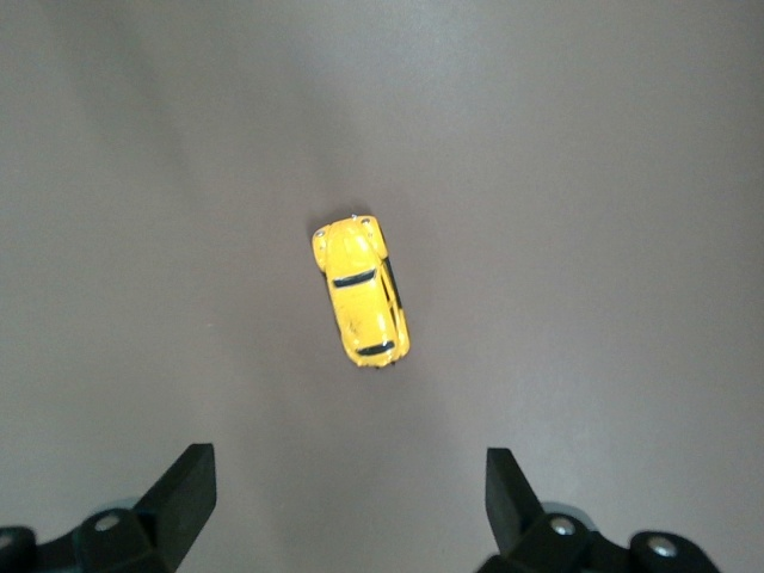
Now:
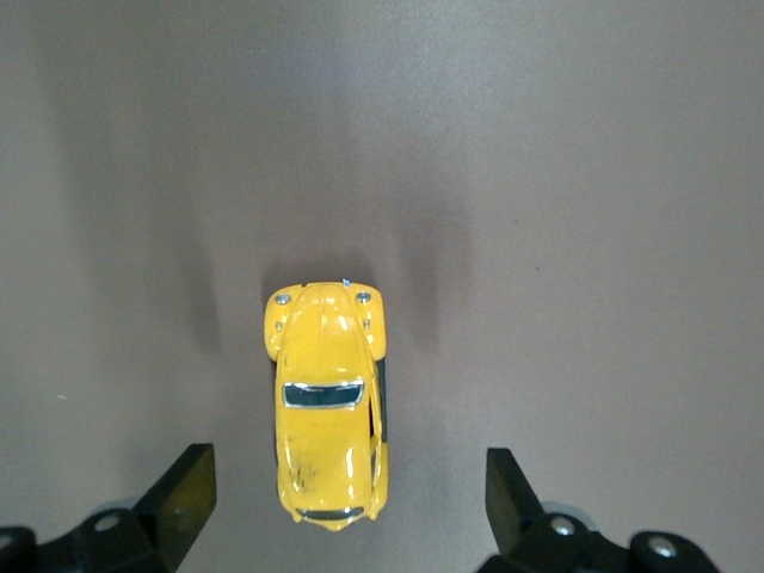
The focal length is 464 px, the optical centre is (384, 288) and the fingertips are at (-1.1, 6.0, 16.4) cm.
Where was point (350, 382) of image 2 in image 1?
[368, 269]
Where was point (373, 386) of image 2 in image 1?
[382, 271]
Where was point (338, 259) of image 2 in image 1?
[347, 206]
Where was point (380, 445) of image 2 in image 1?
[396, 306]
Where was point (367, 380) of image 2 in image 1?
[377, 266]
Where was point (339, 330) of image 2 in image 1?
[356, 243]
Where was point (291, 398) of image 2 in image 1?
[338, 285]
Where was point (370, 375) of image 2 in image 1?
[379, 264]
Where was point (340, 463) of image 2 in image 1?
[373, 314]
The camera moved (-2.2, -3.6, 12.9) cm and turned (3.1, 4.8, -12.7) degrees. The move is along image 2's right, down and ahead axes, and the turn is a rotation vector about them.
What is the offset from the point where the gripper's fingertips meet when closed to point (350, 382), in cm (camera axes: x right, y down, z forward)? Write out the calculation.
Match in image 1: (368, 269)
Lens distortion: small
Corrected for the turn = (368, 269) rotated by (-3.1, -4.8, 12.7) degrees = (331, 287)
Parallax in y = 287 - 382 = -95 px
Pixels from centre = 287 - 288 = -1 px
Depth = (focal length * move down - pixels from centre * move ahead) / parallax = (464 * (-3.6) - (-1) * 12.9) / (-95) = (-1670.4 - (-12.9)) / (-95) = -1657.5 / (-95) = 17.4 cm
Right of the camera = (x - centre x) * depth / focal length = (350 - 384) * 17.4 / 464 = -1.3 cm
Down from the camera = (y - centre y) * depth / focal length = (382 - 288) * 17.4 / 464 = 3.5 cm
From the fingertips = (right, down, depth) - fingertips = (-1.3, 3.5, 17.4) - (-1.1, 6.0, 16.4) = (-0.2, -2.5, 1.0) cm
Between the fingers? no
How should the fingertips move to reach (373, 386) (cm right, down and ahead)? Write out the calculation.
Match in image 1: (382, 271)
Lens distortion: small
Corrected for the turn = (382, 271) rotated by (-3.1, -4.8, 12.7) degrees = (344, 292)
Parallax in y = 292 - 386 = -94 px
Pixels from centre = 292 - 288 = 4 px
Depth = (focal length * move down - pixels from centre * move ahead) / parallax = (464 * (-3.6) - 4 * 12.9) / (-94) = (-1670.4 - 51.6) / (-94) = -1722 / (-94) = 18.3 cm
Right of the camera = (x - centre x) * depth / focal length = (373 - 384) * 18.3 / 464 = -0.4 cm
Down from the camera = (y - centre y) * depth / focal length = (386 - 288) * 18.3 / 464 = 3.9 cm
From the fingertips = (right, down, depth) - fingertips = (-0.4, 3.9, 18.3) - (-1.1, 6.0, 16.4) = (0.7, -2.1, 1.9) cm
Between the fingers? no
